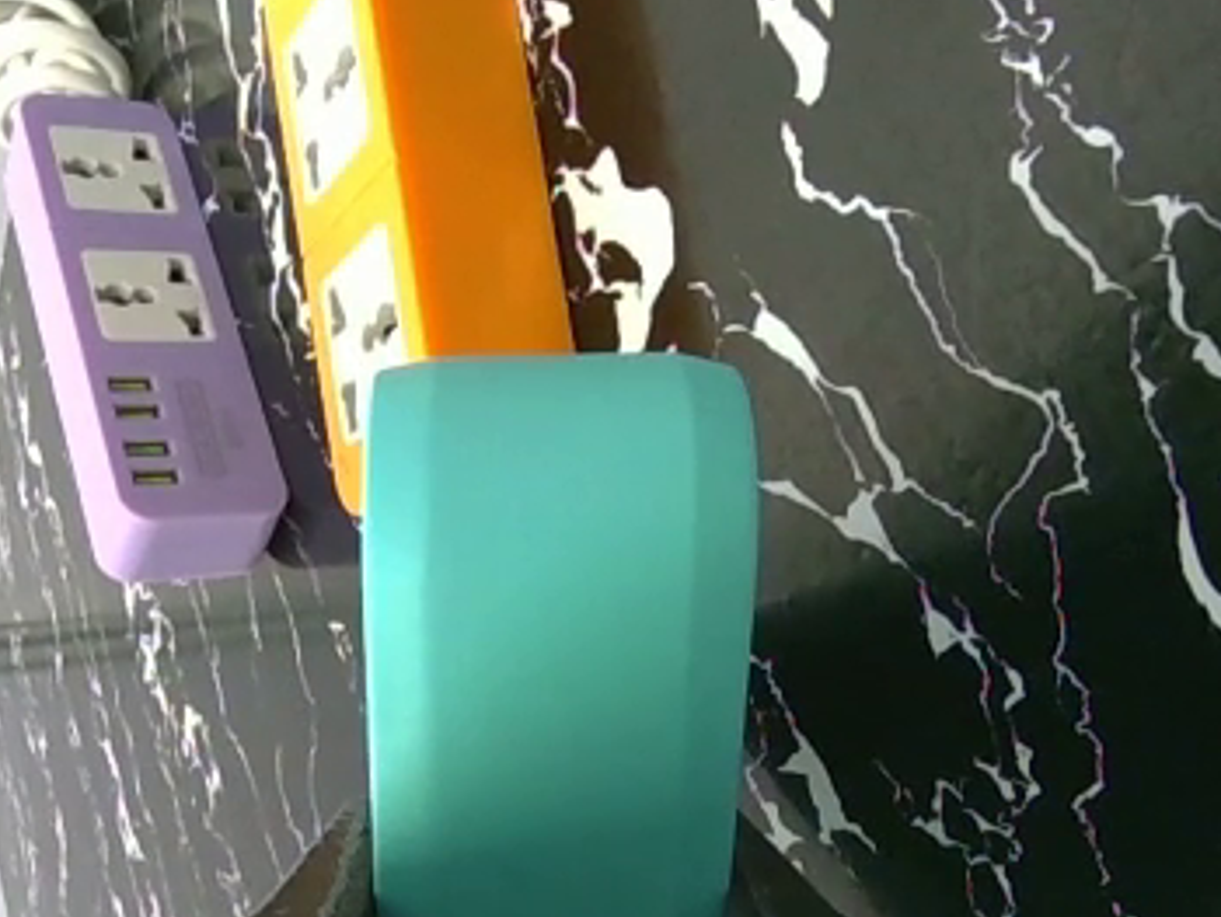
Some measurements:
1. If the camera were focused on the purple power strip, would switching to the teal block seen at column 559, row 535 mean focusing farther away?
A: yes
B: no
B
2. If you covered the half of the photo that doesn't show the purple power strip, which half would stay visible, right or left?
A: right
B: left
B
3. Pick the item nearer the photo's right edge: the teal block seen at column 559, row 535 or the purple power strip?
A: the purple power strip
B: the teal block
B
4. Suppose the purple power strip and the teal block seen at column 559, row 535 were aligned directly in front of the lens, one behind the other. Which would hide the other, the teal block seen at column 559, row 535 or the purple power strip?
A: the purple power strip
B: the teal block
B
